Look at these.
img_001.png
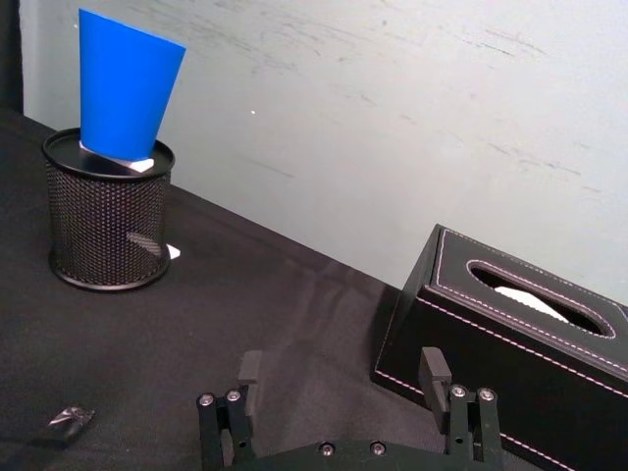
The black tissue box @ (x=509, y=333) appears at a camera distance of 24.1 centimetres.
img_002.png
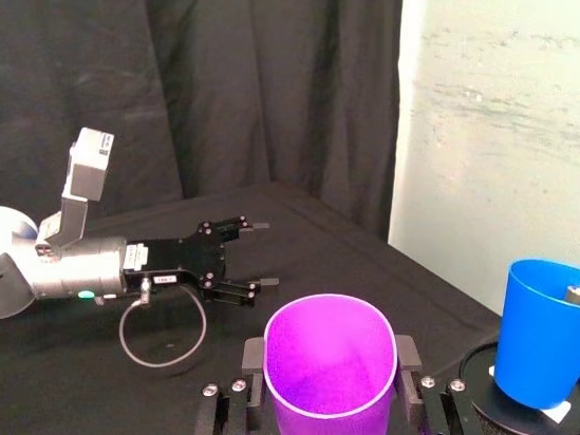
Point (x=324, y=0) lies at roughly 80.2 centimetres from the camera.
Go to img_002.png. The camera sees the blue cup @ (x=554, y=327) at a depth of 23.4 centimetres.
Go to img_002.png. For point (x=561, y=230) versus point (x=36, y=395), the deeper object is point (x=561, y=230).
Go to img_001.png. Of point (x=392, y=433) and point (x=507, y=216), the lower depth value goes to point (x=392, y=433).
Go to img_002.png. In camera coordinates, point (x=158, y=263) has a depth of 41.2 centimetres.
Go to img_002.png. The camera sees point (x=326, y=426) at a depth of 13.5 centimetres.
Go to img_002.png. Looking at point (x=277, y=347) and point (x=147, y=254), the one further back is point (x=147, y=254).
